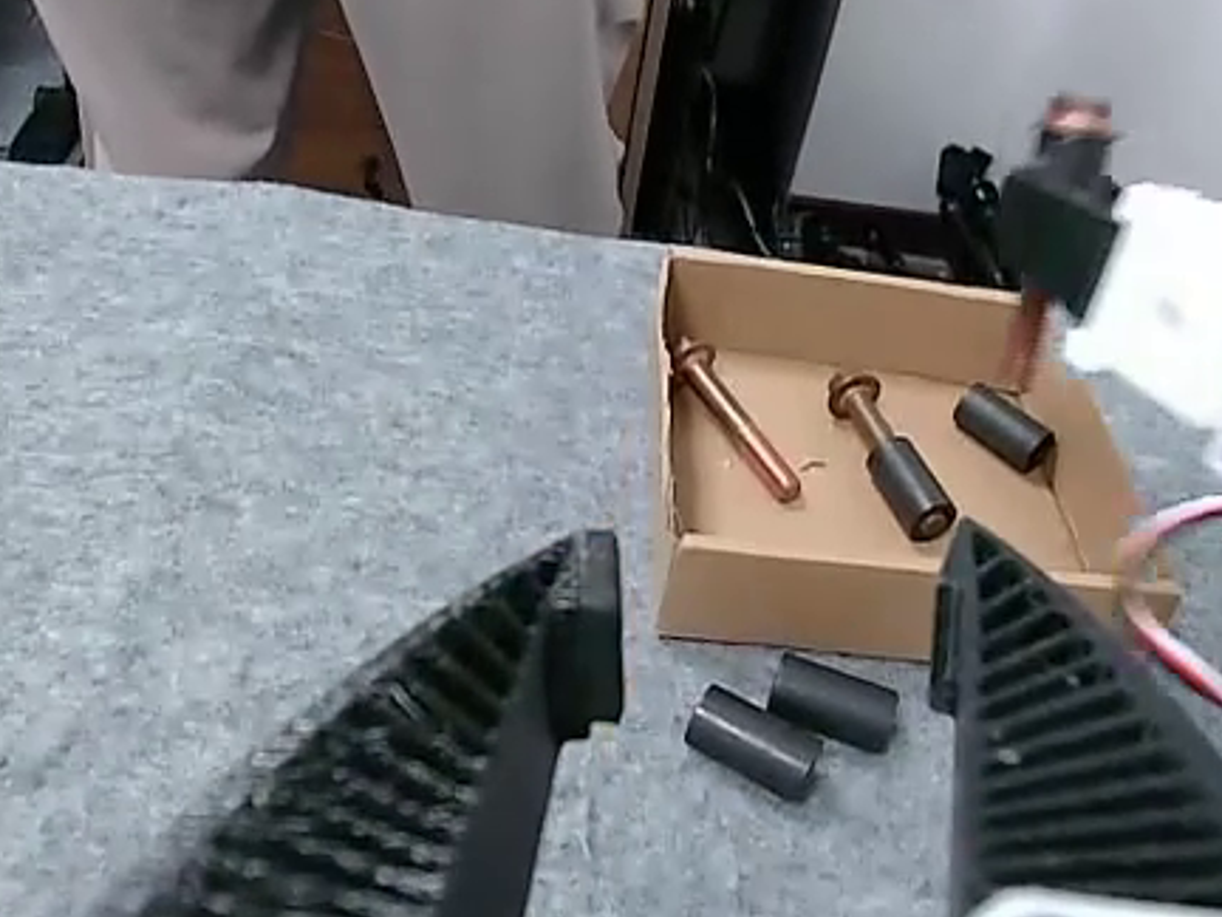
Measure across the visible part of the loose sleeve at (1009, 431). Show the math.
Physical size ≈ 3.8 cm
Opposite edges: (960, 396), (1052, 462)
Size in pixels = √((1052 − 960)² + (462 − 396)²) = 113 px
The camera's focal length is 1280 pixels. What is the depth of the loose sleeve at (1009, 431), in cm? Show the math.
Depth = focal length × physical size ÷ size in pixels = 1280 × 3.8 ÷ 113 = 43.0 cm
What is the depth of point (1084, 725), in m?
0.096
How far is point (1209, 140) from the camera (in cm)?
142.5
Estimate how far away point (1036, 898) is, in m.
0.076
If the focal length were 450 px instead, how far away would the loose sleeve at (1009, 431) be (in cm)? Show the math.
Depth = focal length × physical size ÷ size in pixels = 450 × 3.8 ÷ 113 = 15.1 cm
